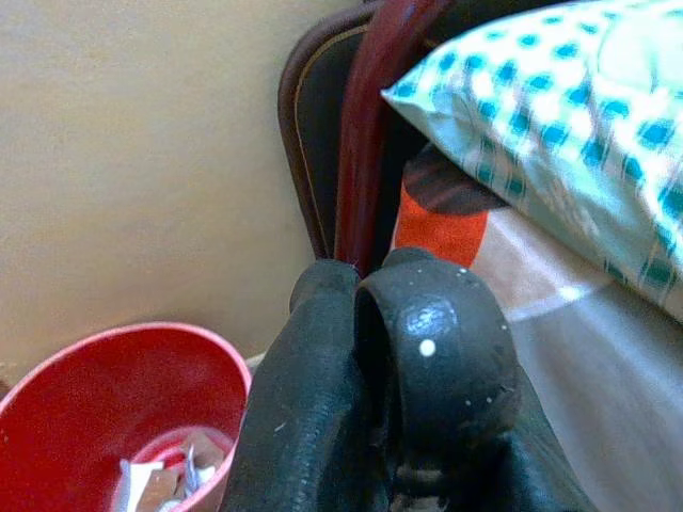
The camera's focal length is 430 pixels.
[request] Depth of the spot at pixel 294,164 from the viewer? (Unit: inches)
[reply] 19.5 inches, roughly.
[request] Pick the nearer of the spot at pixel 239,192 and the spot at pixel 90,431.
[reply] It looks like the spot at pixel 239,192 is nearer.
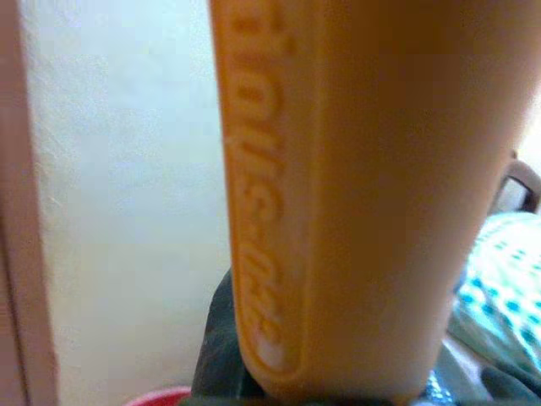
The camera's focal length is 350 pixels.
[request] Depth of the spot at pixel 175,125 from the viewer? (Unit: inches)
[reply] 17.3 inches, roughly.
[request] Pick the nearer of the spot at pixel 29,78 and the spot at pixel 79,194.
[reply] It looks like the spot at pixel 29,78 is nearer.
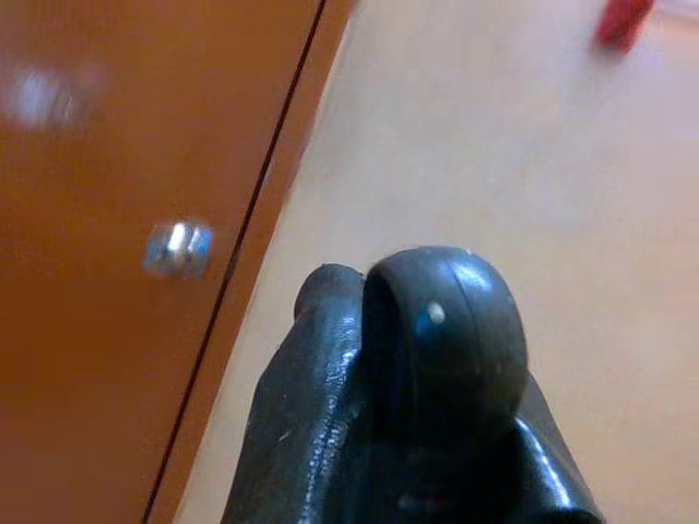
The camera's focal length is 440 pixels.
[request] Depth of the spot at pixel 212,253 from the viewer? (Unit: inches)
[reply] 20.7 inches, roughly.
